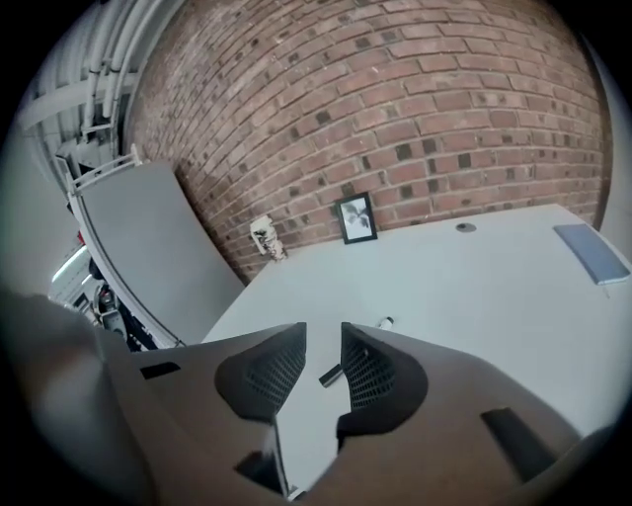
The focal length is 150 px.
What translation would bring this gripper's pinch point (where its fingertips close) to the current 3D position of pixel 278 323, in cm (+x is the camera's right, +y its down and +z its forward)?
(-9.1, 10.9, 20.4)

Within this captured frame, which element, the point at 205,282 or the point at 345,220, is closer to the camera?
the point at 345,220

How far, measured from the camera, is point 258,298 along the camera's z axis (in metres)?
0.427

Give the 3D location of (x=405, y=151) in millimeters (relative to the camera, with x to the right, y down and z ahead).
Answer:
(226, -274, 333)

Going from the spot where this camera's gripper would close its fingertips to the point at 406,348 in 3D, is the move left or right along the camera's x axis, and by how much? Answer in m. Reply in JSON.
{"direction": "right", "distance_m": 0.052}

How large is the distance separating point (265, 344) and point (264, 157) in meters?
0.572

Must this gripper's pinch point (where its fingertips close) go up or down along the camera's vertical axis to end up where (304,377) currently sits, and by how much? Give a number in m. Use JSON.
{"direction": "down", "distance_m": 0.142}

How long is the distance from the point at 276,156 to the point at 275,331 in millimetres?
534

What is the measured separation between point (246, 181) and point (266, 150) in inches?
6.25

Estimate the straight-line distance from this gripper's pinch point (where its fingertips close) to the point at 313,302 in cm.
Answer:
23.1

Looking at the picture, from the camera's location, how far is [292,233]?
614mm

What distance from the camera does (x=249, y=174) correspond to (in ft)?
1.678

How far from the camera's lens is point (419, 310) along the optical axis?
8.28 inches

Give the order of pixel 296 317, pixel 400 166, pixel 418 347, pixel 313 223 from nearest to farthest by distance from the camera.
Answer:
1. pixel 418 347
2. pixel 296 317
3. pixel 400 166
4. pixel 313 223

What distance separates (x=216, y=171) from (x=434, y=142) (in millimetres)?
818

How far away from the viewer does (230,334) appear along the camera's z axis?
13.04 inches

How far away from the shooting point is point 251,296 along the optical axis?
45.0 cm

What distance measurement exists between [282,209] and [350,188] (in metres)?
0.269

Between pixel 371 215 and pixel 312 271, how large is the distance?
0.246m

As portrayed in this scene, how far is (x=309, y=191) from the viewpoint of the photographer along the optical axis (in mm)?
487

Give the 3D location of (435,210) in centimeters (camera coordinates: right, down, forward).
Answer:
(35.2, -12.7, 39.0)

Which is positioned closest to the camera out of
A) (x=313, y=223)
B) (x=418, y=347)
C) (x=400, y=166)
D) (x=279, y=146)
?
(x=418, y=347)

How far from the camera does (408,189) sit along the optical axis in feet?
1.269

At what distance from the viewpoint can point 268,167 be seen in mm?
476

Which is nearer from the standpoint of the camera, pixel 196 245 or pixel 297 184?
pixel 297 184

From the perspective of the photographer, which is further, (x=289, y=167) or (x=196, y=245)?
(x=196, y=245)

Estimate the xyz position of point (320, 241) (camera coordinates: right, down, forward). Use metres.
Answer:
(-0.008, -0.040, 0.592)
